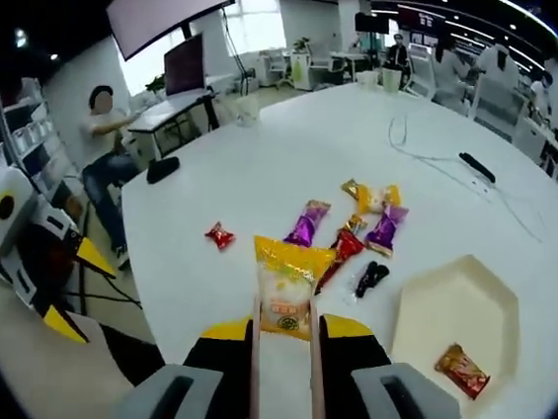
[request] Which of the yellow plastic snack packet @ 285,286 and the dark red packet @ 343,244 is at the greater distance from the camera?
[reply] The dark red packet is further away.
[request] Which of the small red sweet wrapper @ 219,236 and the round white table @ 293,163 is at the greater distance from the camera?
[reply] The round white table is further away.
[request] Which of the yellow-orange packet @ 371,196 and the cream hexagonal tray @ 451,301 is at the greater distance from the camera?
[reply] The yellow-orange packet is further away.
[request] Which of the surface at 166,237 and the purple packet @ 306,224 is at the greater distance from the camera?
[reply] The surface at 166,237 is further away.
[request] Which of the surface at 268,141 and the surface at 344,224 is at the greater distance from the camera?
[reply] The surface at 268,141 is further away.
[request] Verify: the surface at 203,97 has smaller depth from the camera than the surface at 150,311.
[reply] no
